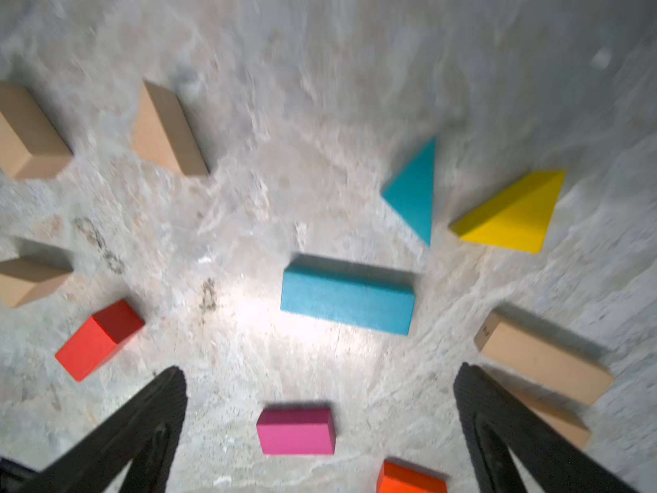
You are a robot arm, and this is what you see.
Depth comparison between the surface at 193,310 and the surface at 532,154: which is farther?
Comparing how far the surface at 193,310 and the surface at 532,154 are from the camera, the farther is the surface at 193,310.
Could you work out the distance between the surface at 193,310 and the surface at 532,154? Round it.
The Euclidean distance from the surface at 193,310 to the surface at 532,154 measures 0.26 m.
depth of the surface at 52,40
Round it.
By my estimate, the surface at 52,40 is 0.19 m from the camera.
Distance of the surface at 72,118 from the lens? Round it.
The z-distance from the camera to the surface at 72,118 is 0.20 m.
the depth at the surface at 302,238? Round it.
The photo places the surface at 302,238 at a depth of 0.20 m.
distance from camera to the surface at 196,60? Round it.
The distance between the camera and the surface at 196,60 comes out to 0.18 m.
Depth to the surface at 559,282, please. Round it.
The distance from the camera to the surface at 559,282 is 0.19 m.
